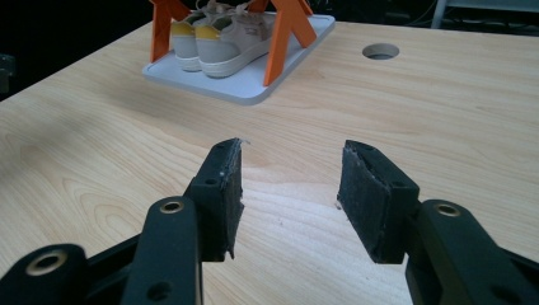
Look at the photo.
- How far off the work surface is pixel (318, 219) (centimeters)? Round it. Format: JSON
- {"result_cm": 0}
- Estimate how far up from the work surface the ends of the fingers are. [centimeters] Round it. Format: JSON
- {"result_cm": 12}
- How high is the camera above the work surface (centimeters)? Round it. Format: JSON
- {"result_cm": 20}
